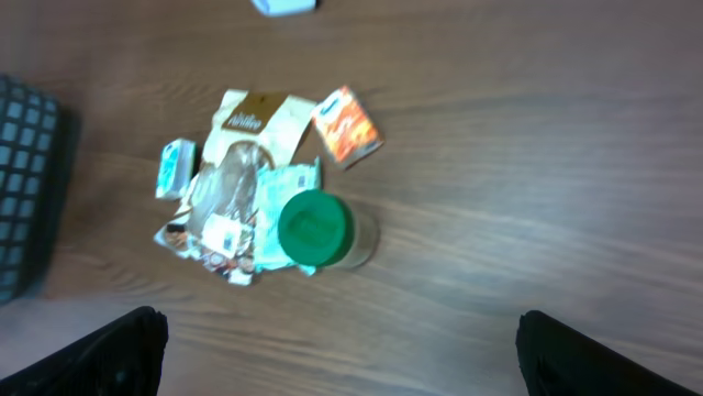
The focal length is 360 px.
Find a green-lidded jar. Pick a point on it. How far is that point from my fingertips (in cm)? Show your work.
Where the fingertips would meet: pixel (347, 327), depth ≈ 9.5 cm
Green-lidded jar: pixel (327, 232), depth ≈ 29.7 cm
Ahead = object depth - fingertip depth = 29.7 - 9.5 = 20.2 cm
Right of the fingertips ≈ -1.7 cm
Down from the fingertips ≈ -0.5 cm
Straight-line distance = sqrt(ahead^2 + right^2 + down^2) = sqrt(20.2^2 + (-1.7)^2 + (-0.5)^2) = 20.3 cm
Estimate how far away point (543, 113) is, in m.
0.32
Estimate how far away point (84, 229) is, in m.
0.57
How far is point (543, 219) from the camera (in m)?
0.31
